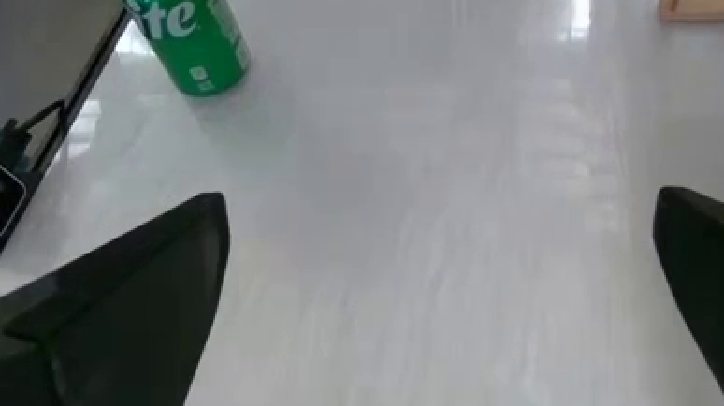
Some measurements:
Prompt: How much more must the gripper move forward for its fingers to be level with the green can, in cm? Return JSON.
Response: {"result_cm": 32.8}

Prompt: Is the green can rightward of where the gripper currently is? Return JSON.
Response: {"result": false}

